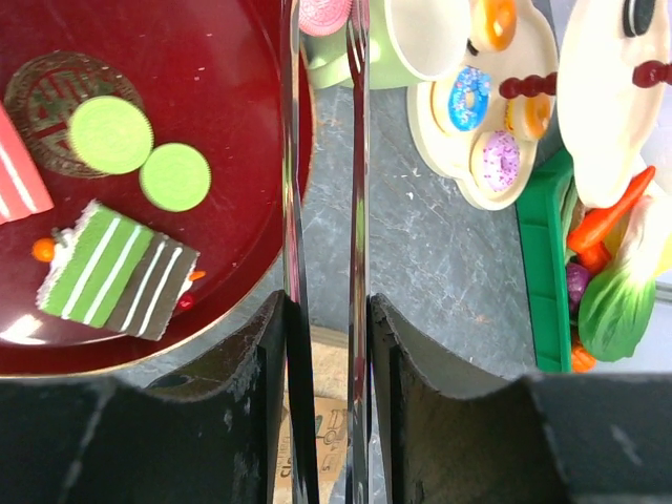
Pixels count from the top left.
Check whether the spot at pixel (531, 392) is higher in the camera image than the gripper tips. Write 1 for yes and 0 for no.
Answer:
0
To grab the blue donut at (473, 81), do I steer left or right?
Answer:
right
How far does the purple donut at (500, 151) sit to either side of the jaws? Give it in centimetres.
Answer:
right by 19.1 centimetres
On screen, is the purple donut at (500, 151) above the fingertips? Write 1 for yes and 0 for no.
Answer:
1
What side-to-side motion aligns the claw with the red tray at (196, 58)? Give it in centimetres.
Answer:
left by 8.8 centimetres
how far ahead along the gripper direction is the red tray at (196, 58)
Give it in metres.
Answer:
0.194 metres
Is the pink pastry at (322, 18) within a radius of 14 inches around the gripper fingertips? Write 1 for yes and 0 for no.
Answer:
1
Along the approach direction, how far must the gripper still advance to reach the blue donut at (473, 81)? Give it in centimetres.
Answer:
30.7 centimetres
